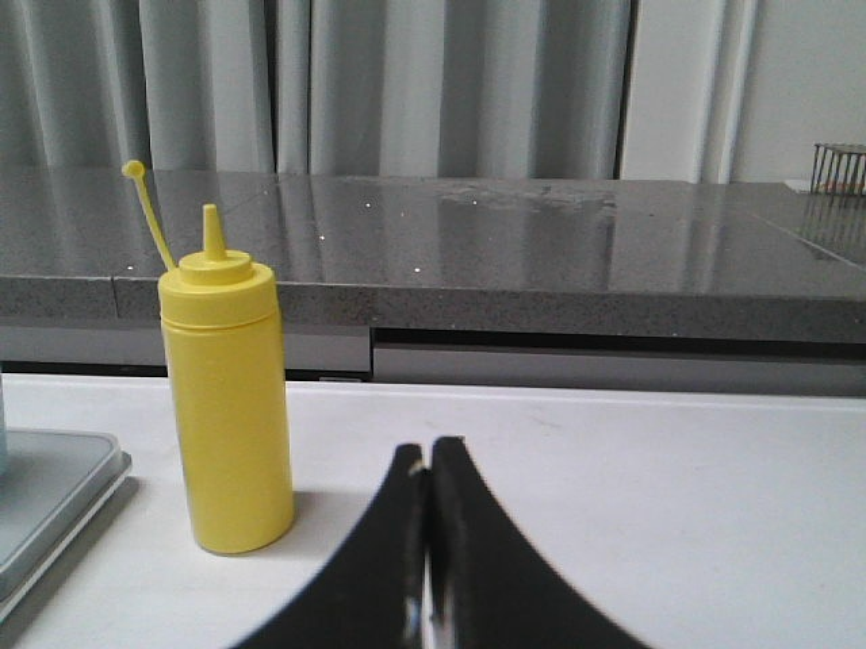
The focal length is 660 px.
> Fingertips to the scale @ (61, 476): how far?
0.370 m
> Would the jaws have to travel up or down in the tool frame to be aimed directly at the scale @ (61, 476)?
down
